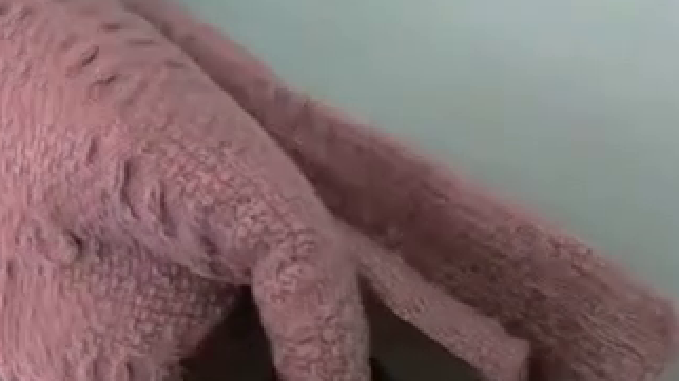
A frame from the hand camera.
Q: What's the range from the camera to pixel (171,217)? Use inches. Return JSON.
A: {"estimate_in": 3.9}
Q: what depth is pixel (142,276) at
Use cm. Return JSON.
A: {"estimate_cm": 10.2}
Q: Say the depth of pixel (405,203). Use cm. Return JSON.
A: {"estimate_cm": 11.8}
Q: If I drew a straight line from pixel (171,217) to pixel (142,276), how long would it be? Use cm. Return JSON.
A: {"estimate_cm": 1.2}
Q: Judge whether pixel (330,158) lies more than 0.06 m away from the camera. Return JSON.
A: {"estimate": true}
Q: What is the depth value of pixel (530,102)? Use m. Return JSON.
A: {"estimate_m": 0.103}
